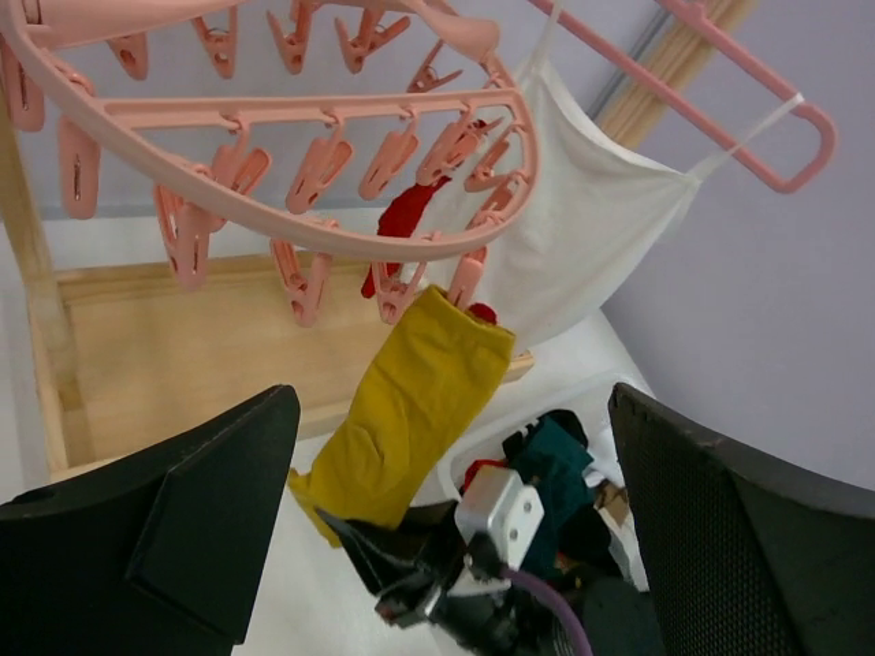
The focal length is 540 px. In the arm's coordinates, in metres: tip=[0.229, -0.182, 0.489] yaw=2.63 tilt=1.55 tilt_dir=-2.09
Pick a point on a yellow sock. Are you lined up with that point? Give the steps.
Yellow sock: at (410, 403)
Going straight down, the gripper lands at: (248, 640)
Gap right in the image ≈ 0.049 m
Gap up in the image ≈ 0.108 m
Image right, in the arm's axes = (cos(yaw), sin(yaw)) = (cos(2.63), sin(2.63)) = (-0.872, 0.490)
Image up, in the arm's axes = (-sin(yaw), cos(yaw)) = (-0.490, -0.872)
Move = gap right · image right + gap up · image up = 0.049 · (-0.872, 0.490) + 0.108 · (-0.490, -0.872) = (-0.096, -0.070) m
New position = tip + move = (0.229, -0.182) + (-0.096, -0.070) = (0.133, -0.252) m
Length of the move = √((-0.096)² + (-0.070)²) = 0.119 m
Lined up (within 0.02 m)? 0.119 ≥ 0.02, so no
